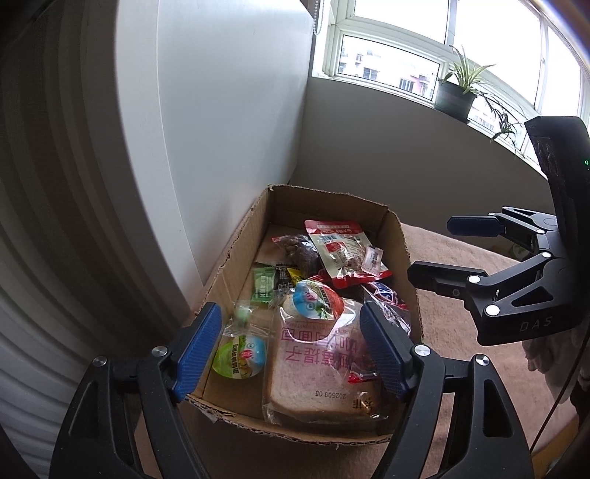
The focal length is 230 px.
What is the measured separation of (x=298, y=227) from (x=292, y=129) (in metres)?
0.36

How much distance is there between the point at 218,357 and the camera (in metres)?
0.17

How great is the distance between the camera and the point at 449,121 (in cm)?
52.0

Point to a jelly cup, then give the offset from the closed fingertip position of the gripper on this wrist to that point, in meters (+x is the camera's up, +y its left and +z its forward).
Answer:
[240, 356], offset (-0.054, 0.040, 0.032)

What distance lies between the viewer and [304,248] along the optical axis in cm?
24.5

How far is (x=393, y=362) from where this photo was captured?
0.232 feet

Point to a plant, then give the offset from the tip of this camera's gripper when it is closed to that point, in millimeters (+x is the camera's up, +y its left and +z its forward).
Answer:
(457, 92), offset (517, -529, 315)

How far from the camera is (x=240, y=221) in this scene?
339mm

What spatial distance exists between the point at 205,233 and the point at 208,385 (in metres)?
0.15

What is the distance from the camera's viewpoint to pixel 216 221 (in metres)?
0.26

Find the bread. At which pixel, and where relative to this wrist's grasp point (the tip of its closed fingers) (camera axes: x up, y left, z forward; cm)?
(317,372), offset (-5.3, -1.9, 0.8)

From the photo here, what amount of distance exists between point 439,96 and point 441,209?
1.403ft

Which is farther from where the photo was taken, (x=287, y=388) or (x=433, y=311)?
(x=433, y=311)

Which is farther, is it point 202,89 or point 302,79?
point 302,79

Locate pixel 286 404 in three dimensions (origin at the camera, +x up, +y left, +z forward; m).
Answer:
(-0.108, 0.003, 0.126)

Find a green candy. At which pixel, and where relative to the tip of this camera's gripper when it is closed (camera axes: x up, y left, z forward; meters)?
(264, 284), offset (-0.007, 0.028, 0.108)

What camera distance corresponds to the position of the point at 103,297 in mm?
214

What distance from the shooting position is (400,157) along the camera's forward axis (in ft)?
2.15

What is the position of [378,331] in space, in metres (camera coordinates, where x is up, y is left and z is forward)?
(-0.038, -0.038, 0.089)

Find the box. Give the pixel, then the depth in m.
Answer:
(398, 236), 0.240 m

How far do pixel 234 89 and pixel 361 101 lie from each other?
53.4 cm

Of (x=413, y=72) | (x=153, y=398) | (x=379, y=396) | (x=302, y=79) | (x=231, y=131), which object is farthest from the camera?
(x=413, y=72)
